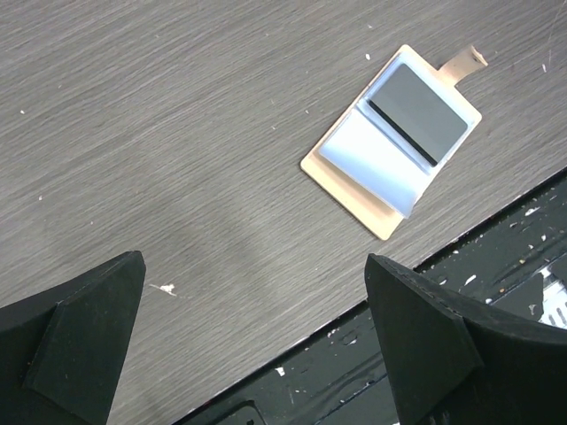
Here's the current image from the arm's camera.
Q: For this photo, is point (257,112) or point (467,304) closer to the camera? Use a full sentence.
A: Looking at point (257,112) and point (467,304), what sits nearer the lens is point (467,304).
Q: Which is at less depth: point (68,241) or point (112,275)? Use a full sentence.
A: In this photo, of point (68,241) and point (112,275), the one closer to the camera is point (112,275).
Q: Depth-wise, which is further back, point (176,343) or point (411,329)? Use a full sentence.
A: Comparing point (411,329) and point (176,343), the more distant object is point (176,343).
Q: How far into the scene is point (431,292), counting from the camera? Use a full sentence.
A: From the lens, point (431,292) is about 10.3cm away.
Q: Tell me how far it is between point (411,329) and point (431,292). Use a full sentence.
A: The 3D distance between point (411,329) and point (431,292) comes to 1.3cm.
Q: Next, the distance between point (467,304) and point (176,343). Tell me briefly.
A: Straight-line distance, point (467,304) to point (176,343): 27.2cm.
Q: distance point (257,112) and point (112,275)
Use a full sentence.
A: Taking depth into account, point (257,112) and point (112,275) are 25.0cm apart.
